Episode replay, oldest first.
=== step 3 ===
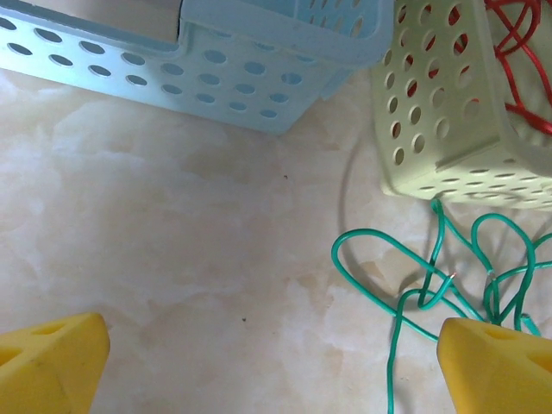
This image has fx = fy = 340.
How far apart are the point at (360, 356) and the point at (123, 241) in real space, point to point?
12.5 centimeters.

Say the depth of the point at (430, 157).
15.3 centimeters.

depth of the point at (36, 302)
13.3 centimeters.

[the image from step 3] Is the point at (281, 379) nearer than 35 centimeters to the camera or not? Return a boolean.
True

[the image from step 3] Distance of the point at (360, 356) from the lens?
16.7 centimeters.

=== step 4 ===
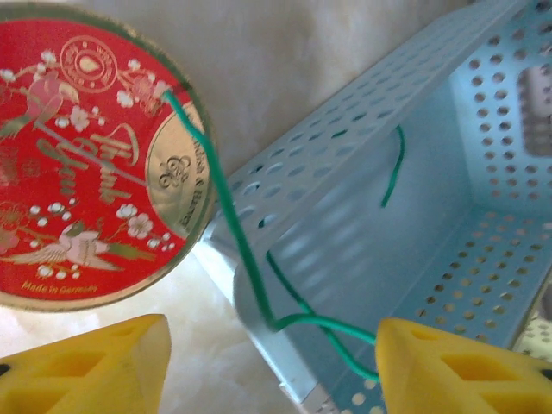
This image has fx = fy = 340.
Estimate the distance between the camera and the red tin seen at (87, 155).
11.1 centimeters.

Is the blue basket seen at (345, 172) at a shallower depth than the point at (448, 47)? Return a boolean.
True

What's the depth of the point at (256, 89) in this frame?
18.8 centimeters.

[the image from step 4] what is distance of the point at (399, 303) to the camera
29.7 centimeters.

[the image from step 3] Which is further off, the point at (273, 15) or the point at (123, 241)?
The point at (123, 241).

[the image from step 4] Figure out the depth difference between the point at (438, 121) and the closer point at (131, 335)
21.5 centimeters.

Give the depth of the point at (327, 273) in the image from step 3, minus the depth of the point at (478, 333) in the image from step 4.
-7.9 centimeters.

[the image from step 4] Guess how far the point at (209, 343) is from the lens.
19.4 centimeters.

